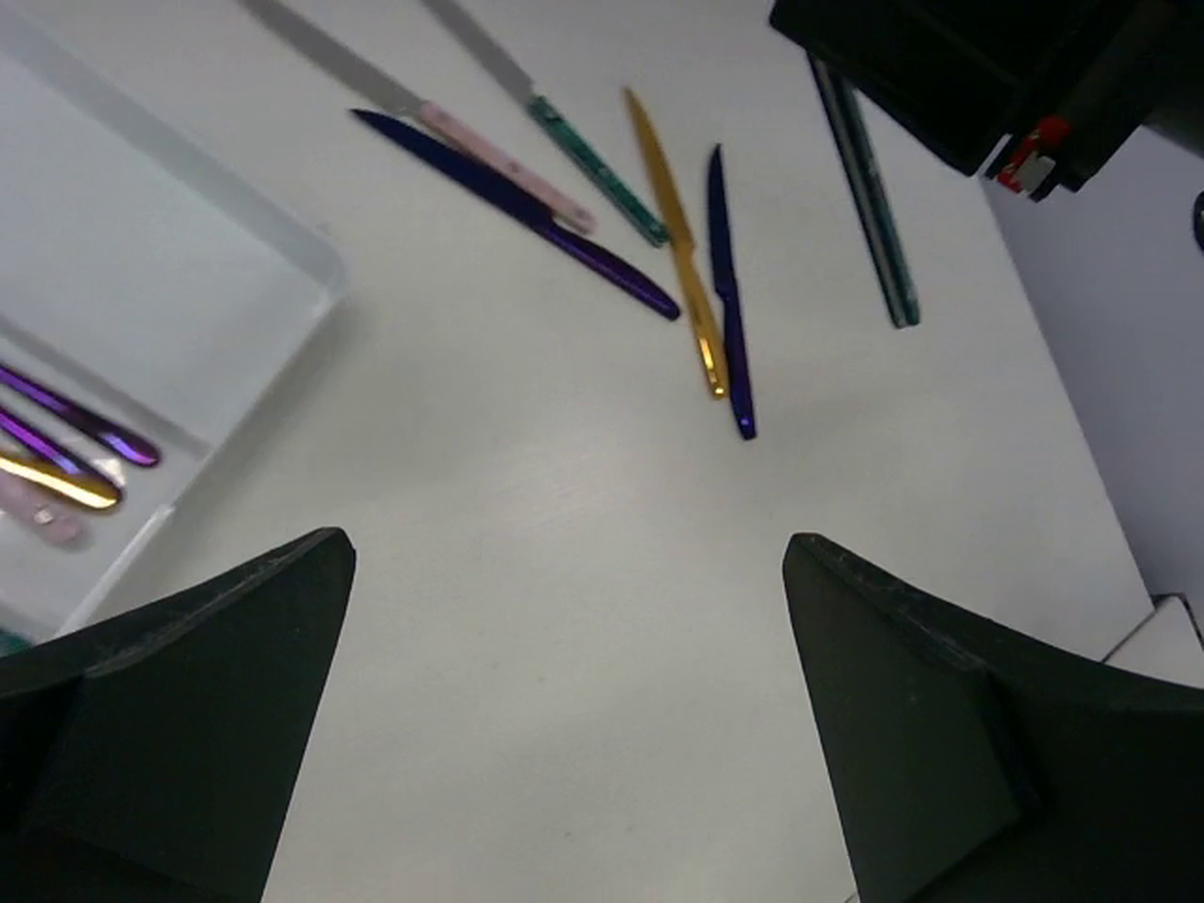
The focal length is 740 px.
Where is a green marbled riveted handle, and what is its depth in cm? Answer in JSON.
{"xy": [546, 113], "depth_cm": 43.7}
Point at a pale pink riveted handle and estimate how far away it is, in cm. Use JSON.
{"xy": [433, 113], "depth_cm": 39.9}
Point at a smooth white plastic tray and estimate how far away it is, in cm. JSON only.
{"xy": [160, 290], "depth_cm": 31.3}
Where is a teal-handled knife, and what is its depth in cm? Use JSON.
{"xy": [491, 55], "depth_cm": 43.3}
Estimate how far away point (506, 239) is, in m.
0.410
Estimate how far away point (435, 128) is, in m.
0.400
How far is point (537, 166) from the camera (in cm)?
43.2
